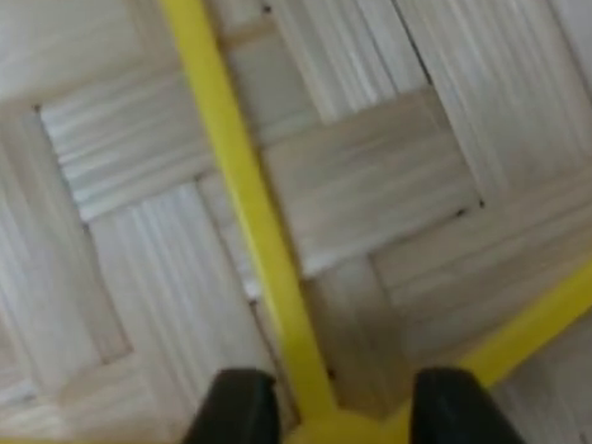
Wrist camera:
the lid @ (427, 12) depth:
4.9 inches
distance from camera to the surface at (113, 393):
5.0 inches
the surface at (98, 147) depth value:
5.0 inches
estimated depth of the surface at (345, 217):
4.9 inches
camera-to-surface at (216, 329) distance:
5.0 inches
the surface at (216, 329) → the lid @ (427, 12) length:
1.6 inches
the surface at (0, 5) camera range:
4.9 inches
